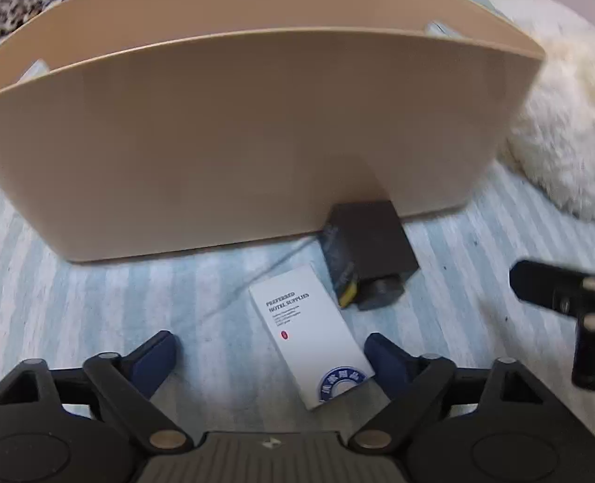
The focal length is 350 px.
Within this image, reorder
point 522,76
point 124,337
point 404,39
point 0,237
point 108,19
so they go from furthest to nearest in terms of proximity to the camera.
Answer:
point 108,19 → point 0,237 → point 124,337 → point 522,76 → point 404,39

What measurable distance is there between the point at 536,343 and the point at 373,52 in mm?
177

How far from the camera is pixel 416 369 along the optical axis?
0.102 metres

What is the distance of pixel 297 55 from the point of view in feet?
0.309

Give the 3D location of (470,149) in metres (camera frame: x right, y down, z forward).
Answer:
(0.086, -0.046, 0.154)

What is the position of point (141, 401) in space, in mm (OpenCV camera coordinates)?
(-36, 37, 69)

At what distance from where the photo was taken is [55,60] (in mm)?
186

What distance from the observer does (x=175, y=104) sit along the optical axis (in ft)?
0.327

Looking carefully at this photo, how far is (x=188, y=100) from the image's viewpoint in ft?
0.326

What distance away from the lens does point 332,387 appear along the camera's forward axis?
0.137 meters

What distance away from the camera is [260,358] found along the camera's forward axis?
14.9cm

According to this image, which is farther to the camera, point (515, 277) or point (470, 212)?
point (470, 212)

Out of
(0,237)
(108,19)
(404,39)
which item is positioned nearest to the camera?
(404,39)

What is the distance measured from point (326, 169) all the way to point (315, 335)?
72 mm

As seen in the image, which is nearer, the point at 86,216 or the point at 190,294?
the point at 86,216

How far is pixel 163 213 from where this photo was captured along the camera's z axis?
0.474 ft

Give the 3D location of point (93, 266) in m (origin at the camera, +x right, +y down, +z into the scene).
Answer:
(-0.111, 0.013, 0.168)

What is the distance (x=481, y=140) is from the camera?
0.150 m

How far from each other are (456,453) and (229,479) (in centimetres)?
4.1

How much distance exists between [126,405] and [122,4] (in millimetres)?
283

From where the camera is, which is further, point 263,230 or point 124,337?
point 263,230

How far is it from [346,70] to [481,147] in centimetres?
9.4

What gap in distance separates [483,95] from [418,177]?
0.054 metres
